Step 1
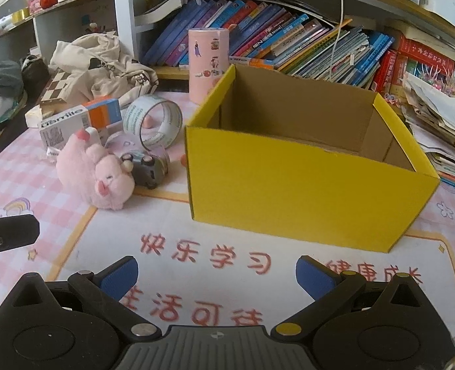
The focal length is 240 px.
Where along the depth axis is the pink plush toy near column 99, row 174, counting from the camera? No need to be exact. Approximately 250 millimeters.
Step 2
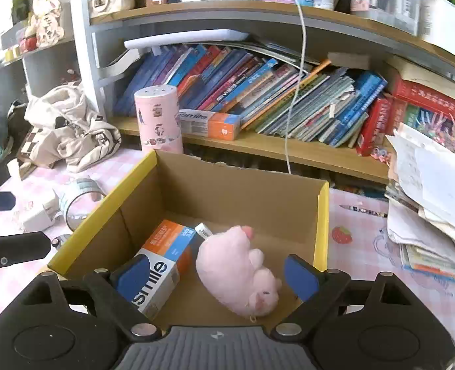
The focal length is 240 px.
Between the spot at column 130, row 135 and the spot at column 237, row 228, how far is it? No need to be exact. Approximately 458 millimeters.
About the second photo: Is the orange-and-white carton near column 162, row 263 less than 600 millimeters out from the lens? Yep.
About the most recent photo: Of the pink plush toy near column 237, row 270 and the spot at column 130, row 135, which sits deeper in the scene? The spot at column 130, row 135.
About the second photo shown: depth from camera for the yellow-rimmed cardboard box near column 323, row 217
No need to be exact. Approximately 247 millimeters.
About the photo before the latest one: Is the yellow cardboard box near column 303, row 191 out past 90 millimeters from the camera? Yep.
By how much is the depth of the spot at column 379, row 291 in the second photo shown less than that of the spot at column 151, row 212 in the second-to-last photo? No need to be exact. 215 millimeters.
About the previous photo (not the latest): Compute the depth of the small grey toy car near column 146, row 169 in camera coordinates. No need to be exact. Approximately 296 millimeters.
